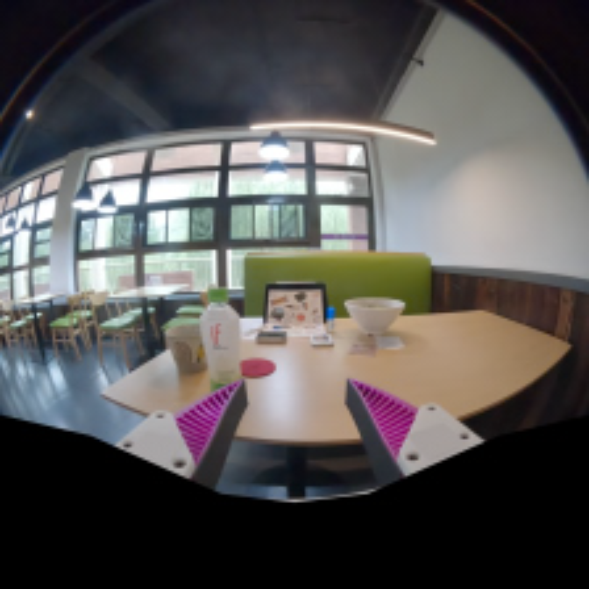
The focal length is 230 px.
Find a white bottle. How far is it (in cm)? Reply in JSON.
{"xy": [224, 340], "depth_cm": 31.5}
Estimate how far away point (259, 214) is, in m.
3.203
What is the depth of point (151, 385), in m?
0.363
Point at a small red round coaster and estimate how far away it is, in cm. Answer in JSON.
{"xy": [259, 369], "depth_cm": 47.3}
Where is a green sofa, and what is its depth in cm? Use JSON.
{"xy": [369, 274], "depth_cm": 146.6}
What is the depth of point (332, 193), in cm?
324.3
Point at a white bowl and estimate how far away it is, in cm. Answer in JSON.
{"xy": [374, 316], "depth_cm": 65.3}
